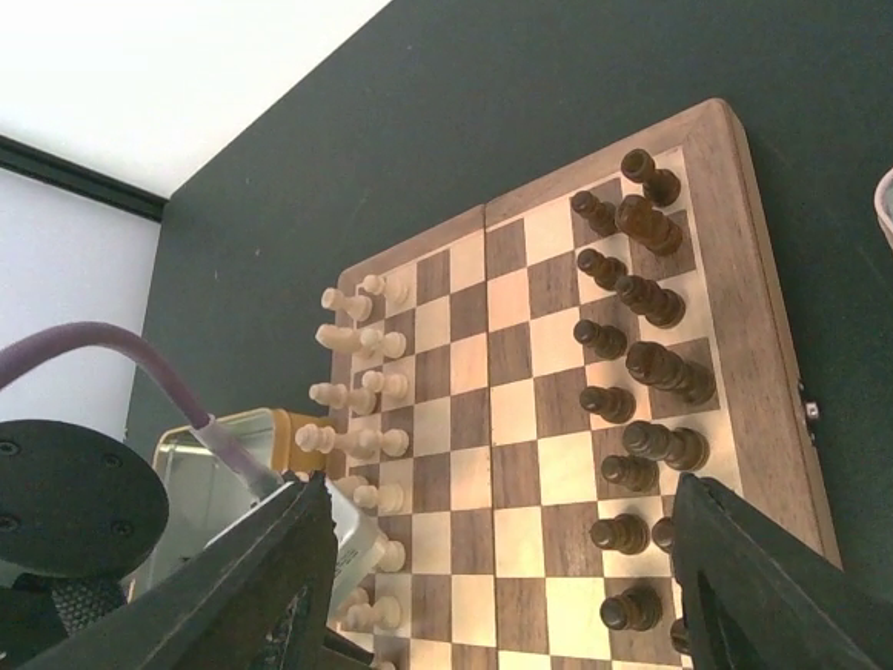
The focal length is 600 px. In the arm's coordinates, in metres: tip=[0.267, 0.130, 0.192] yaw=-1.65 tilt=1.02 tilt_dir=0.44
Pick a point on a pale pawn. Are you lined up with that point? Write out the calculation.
Pale pawn: pixel (391, 384)
Where the gripper would land if lowered vertically: (806, 531)
Gap right in the picture ≈ -0.201 m
Gap up in the picture ≈ 0.082 m
Picture right, in the arm's axes = (cos(yaw), sin(yaw)) = (cos(-1.65), sin(-1.65)) = (-0.079, -0.997)
Picture up, in the arm's axes = (-sin(yaw), cos(yaw)) = (0.997, -0.079)
Move = gap right × picture right + gap up × picture up = -0.201 × (-0.079, -0.997) + 0.082 × (0.997, -0.079) = (0.098, 0.194) m
Goal = tip + move = (0.267, 0.130) + (0.098, 0.194) = (0.365, 0.324) m
Length of the move = √(0.098² + 0.194²) = 0.217 m
Lined up (within 0.02 m)? 0.217 ≥ 0.02, so no
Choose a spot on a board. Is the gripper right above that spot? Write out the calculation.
Board: pixel (503, 584)
Where the gripper would land if lowered vertically: (806, 531)
Gap right in the picture ≈ -0.129 m
Gap up in the picture ≈ -0.022 m
Picture right, in the arm's axes = (cos(yaw), sin(yaw)) = (cos(-1.65), sin(-1.65)) = (-0.079, -0.997)
Picture up, in the arm's axes = (-sin(yaw), cos(yaw)) = (0.997, -0.079)
Move = gap right × picture right + gap up × picture up = -0.129 × (-0.079, -0.997) + (-0.022) × (0.997, -0.079) = (-0.012, 0.130) m
Goal = tip + move = (0.267, 0.130) + (-0.012, 0.130) = (0.255, 0.260) m
Length of the move = √((-0.012)² + 0.130²) = 0.131 m
Lined up (within 0.02 m)? 0.131 ≥ 0.02, so no
